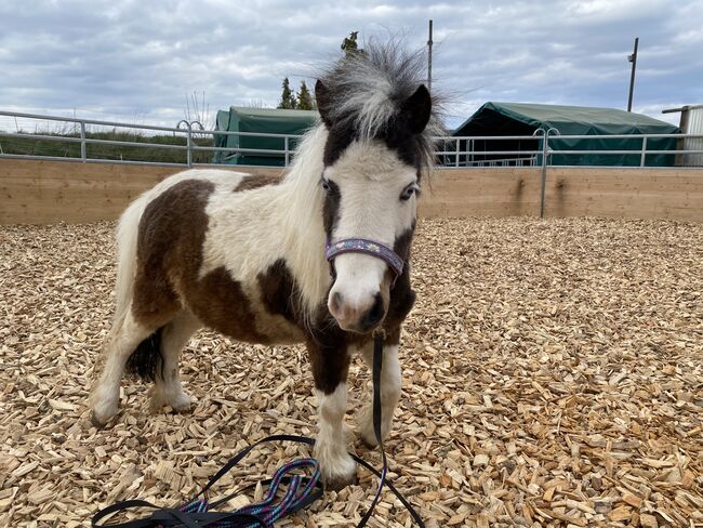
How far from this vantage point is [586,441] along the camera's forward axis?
8.79ft

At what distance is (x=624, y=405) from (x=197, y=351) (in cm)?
309

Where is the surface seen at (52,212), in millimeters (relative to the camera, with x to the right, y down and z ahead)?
(-5258, -903, 8562)

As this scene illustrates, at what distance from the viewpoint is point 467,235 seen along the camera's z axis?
27.8 feet

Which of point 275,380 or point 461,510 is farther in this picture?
point 275,380

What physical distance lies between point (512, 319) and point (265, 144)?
11.0m

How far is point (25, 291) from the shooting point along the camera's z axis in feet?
16.4

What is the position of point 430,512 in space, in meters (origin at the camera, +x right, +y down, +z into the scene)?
(0.36, 1.14, 2.23)

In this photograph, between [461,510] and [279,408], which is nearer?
[461,510]

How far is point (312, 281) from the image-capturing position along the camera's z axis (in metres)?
2.18

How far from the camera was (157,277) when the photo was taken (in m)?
2.82

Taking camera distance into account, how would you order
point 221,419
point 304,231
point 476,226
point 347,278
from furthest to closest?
point 476,226, point 221,419, point 304,231, point 347,278

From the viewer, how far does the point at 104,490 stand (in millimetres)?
2336

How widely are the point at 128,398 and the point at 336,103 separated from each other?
8.13 ft

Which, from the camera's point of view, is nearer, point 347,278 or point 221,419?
point 347,278

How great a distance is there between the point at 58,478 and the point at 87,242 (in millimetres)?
5692

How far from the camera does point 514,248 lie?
7387mm

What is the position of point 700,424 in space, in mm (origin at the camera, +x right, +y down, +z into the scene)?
(2006, 924, 2801)

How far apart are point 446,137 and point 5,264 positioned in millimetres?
5842

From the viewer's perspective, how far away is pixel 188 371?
12.0 feet

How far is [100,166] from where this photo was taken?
896 centimetres

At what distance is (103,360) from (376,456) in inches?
78.5

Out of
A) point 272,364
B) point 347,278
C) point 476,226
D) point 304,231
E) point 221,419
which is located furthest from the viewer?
point 476,226
